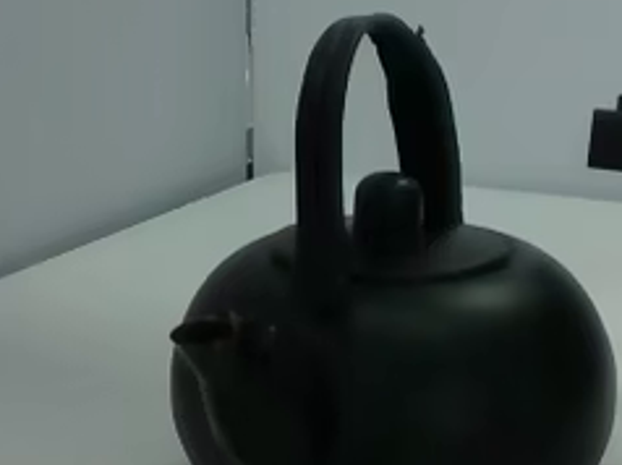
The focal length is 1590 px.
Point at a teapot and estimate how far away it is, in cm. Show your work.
Location: (395, 369)
Edges: (181, 441), (506, 235)
Size in the image = √((506 - 181)² + (441 - 235)²) = 385 px
Physical size ≈ 11.4 cm
Depth = focal length × physical size / size in the image = 1590 × 11.4 / 385 = 47.1 cm
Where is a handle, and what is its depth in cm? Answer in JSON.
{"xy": [419, 95], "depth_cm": 49.3}
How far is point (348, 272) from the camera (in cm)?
44.5
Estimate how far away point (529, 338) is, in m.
0.44
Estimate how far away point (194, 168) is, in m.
0.95
